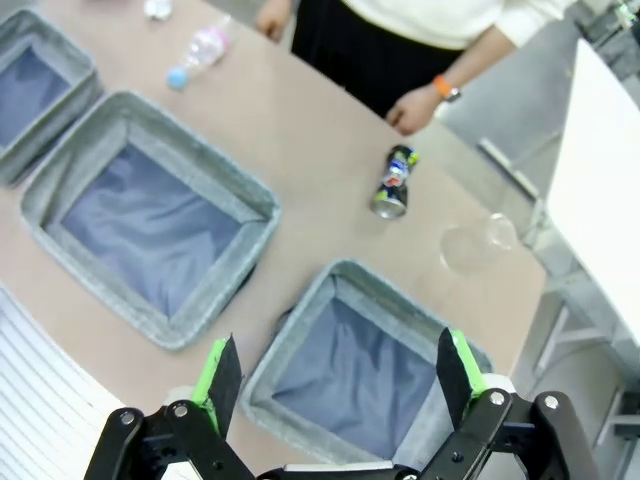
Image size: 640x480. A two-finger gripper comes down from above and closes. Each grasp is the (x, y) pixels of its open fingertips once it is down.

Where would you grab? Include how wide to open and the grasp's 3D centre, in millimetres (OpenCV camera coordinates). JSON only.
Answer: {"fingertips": [[366, 177], [412, 196]], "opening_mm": 81, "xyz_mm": [112, -96, 558]}

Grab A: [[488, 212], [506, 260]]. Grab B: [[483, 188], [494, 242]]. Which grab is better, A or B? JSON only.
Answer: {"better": "A", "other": "finger_hits_object"}

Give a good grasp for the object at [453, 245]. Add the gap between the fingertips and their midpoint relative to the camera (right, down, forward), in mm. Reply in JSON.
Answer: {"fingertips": [[472, 215], [507, 256]], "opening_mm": 86, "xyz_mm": [260, -18, 512]}

